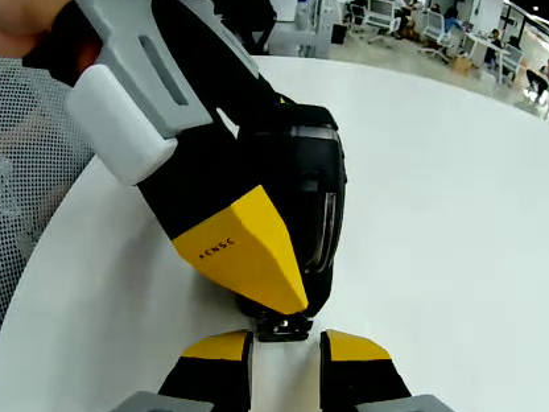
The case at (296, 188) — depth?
~9.5cm
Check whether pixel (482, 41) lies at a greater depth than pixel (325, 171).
Yes
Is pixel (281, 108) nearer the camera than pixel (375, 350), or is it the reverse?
Pixel (375, 350)
